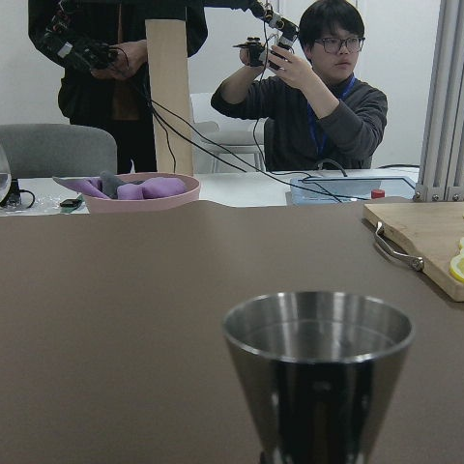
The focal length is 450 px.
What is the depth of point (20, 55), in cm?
211.6
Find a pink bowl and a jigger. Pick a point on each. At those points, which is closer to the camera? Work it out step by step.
Pink bowl: at (97, 205), depth ≈ 69.2 cm
Jigger: at (350, 340), depth ≈ 20.4 cm
Depths: 20.4 < 69.2
Closer: jigger
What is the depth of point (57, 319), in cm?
34.9
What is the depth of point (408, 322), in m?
0.183
